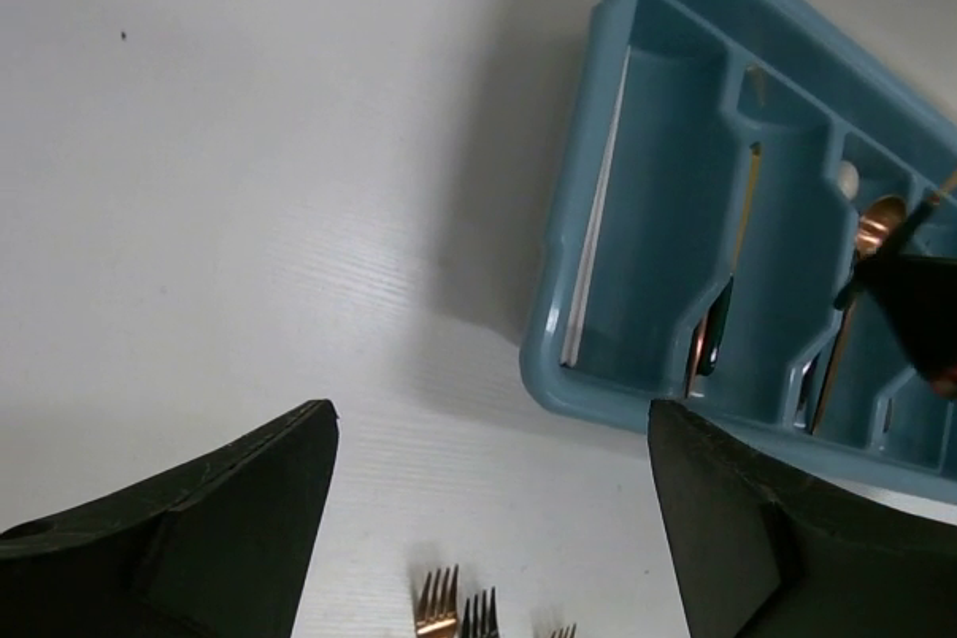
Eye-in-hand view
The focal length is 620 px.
1. Is advancing the gripper 2 cm enough to take its fingertips past the gold fork seen at (438, 597)?
nope
2. Direction check: does moving the tray seen at (710, 62) to the gold fork seen at (438, 597) mean going left or right in the image?
left
3. What vertical direction in the picture is the tray seen at (710, 62) from the gold fork seen at (438, 597), up or down?
up
4. If the gripper were moved 10 cm forward, would its fingertips pass beyond the tray seen at (710, 62)?
nope
